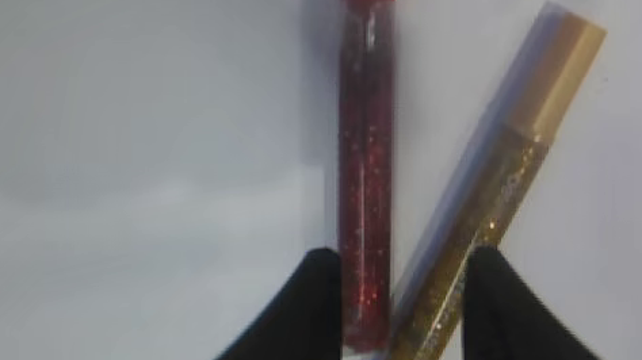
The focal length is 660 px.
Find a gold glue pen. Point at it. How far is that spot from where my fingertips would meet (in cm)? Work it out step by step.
Where the fingertips would meet: at (406, 316), depth ≈ 12.0 cm
Gold glue pen: at (561, 46), depth ≈ 16.6 cm
Ahead = object depth − fingertip depth = 16.6 − 12.0 = 4.6 cm
Right of the fingertips ≈ 4.0 cm
Down from the fingertips ≈ -5.4 cm
Straight-line distance = √(ahead² + right² + down²) = √(4.6² + 4.0² + (-5.4)²) = 8.1 cm
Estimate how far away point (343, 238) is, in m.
0.175
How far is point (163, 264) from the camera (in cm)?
18.0
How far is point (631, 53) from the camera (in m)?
0.176
